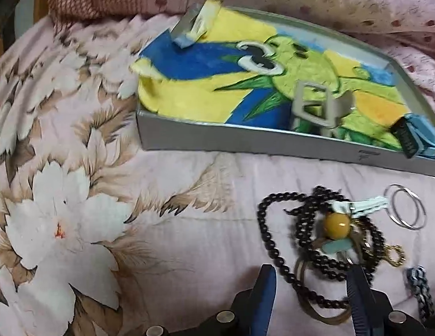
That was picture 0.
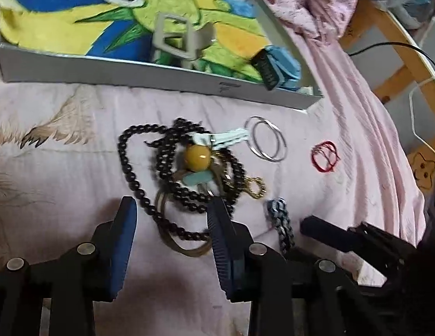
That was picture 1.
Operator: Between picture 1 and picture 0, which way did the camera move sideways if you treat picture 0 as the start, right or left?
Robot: right
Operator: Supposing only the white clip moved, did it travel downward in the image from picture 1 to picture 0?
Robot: yes
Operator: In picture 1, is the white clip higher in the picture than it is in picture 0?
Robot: yes
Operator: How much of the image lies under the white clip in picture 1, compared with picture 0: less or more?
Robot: more
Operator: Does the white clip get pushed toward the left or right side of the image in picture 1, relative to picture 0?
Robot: left
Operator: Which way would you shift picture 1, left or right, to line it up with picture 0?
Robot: right
